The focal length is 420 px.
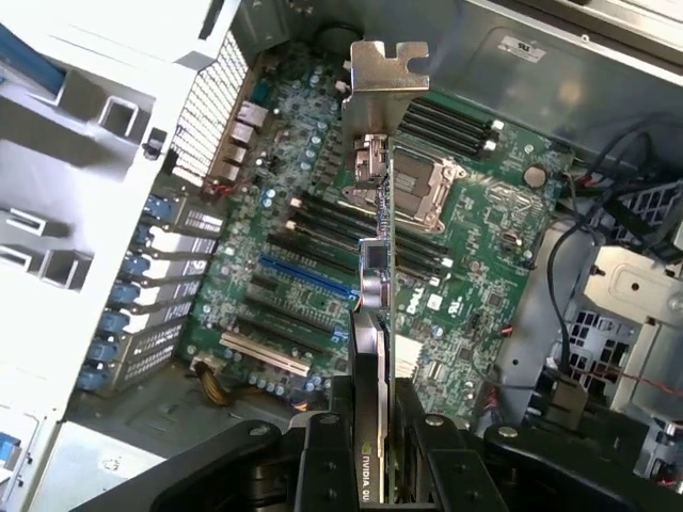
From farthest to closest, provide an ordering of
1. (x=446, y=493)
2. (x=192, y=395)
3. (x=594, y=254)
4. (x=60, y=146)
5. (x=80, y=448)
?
1. (x=60, y=146)
2. (x=192, y=395)
3. (x=594, y=254)
4. (x=80, y=448)
5. (x=446, y=493)

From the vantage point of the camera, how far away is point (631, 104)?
0.978ft

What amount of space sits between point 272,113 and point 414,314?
0.757ft

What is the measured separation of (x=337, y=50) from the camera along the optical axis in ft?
1.271

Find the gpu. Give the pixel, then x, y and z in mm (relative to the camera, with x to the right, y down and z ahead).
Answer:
[376,272], at (14, 5, 170)

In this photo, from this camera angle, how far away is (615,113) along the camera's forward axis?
318 millimetres

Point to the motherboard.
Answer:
(267,192)

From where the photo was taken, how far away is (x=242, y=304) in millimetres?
395

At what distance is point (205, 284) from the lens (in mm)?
396

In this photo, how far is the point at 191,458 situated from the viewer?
94mm

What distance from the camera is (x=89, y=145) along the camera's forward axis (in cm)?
41.0

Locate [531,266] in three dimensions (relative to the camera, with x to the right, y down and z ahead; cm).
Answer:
(17.5, 0.5, 38.7)

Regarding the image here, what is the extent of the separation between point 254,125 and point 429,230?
185 mm

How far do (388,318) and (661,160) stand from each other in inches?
13.26

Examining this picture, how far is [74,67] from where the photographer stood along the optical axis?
417 millimetres

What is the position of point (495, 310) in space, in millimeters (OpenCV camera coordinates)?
(145, 48, 398)

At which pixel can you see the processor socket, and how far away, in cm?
[422, 198], 39.4 cm

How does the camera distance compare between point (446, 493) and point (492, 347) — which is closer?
point (446, 493)

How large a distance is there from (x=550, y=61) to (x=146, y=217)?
0.974ft

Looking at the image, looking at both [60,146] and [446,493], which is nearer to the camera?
[446,493]
